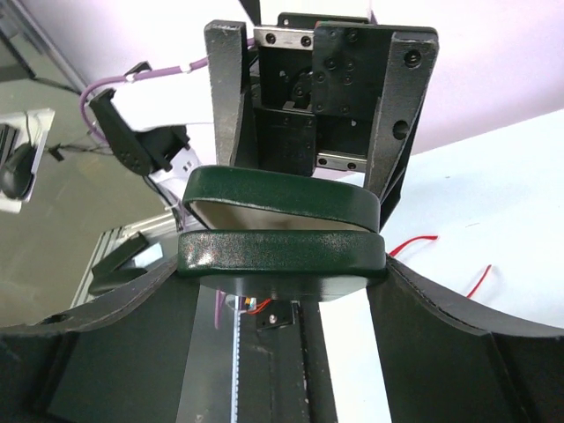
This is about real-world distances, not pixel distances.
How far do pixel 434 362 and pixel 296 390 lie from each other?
0.53 m

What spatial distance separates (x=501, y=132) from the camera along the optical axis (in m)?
0.78

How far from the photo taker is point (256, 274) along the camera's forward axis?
11.1 centimetres

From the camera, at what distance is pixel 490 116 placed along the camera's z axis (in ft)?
2.69

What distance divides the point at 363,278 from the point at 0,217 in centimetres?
161.5

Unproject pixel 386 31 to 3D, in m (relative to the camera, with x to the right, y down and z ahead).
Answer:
(0.051, -0.092, 0.173)

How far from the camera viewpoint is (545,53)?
0.72 meters

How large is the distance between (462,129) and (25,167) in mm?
936

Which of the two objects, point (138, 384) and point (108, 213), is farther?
point (108, 213)

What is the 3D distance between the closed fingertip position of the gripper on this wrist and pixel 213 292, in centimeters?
64.0

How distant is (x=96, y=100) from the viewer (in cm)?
41.6

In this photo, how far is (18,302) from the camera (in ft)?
5.13

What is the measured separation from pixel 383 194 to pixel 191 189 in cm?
12.0

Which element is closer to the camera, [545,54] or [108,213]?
[545,54]

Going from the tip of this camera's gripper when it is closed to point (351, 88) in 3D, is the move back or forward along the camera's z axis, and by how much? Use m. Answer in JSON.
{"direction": "forward", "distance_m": 0.047}

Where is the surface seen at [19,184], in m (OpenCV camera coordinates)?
(-0.468, -0.052, 0.599)

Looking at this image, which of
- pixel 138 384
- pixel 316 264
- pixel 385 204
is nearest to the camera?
pixel 138 384

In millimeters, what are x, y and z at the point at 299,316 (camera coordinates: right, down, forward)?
(25, 191, 639)

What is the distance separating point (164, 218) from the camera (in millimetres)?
1011

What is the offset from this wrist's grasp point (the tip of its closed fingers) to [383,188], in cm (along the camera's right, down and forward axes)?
(5.7, -3.2, 4.8)

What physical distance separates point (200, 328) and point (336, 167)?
1.860 feet

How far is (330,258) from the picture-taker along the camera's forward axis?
4.35 inches

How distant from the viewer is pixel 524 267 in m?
0.56

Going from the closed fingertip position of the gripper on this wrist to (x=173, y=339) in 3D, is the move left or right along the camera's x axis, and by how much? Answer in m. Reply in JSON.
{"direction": "left", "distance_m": 0.035}

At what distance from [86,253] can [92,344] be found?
1.61 m

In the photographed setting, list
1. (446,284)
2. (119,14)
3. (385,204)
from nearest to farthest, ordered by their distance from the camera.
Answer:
(385,204) → (446,284) → (119,14)

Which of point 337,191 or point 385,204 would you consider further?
point 385,204
